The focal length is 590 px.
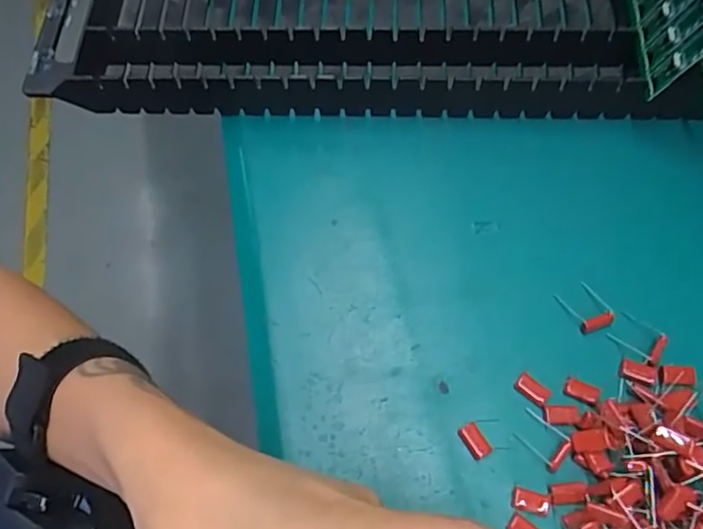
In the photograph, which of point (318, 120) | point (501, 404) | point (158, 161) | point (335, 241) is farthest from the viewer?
point (158, 161)

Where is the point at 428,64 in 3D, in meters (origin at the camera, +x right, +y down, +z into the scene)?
(0.047, -0.122, 0.359)

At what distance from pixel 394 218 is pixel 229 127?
11.7 cm

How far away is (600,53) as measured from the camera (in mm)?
348

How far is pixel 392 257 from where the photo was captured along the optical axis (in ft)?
1.037

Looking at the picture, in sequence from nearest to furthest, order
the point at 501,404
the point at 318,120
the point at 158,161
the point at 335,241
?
the point at 501,404 < the point at 335,241 < the point at 318,120 < the point at 158,161

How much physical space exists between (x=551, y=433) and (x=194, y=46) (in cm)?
28.9

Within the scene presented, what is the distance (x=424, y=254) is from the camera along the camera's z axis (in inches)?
12.47

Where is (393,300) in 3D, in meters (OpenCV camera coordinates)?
(0.022, 0.018, 0.306)

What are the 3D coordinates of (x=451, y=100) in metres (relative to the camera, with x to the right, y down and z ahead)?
(0.057, -0.094, 0.337)

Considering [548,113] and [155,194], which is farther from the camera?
[155,194]

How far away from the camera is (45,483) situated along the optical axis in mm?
270

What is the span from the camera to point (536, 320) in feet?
0.985

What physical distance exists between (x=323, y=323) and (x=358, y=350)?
2.3cm

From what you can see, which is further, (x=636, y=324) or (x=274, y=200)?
(x=274, y=200)

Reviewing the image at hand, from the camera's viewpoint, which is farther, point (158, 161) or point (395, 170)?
point (158, 161)

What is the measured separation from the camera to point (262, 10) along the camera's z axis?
39.6 cm

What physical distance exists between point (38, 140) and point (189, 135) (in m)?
0.330

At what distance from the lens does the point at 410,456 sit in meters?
0.279

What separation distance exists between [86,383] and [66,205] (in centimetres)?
114.1

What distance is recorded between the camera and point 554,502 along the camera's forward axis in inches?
10.52

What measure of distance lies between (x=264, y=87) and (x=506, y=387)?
0.674 ft

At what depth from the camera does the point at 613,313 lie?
29.7 centimetres
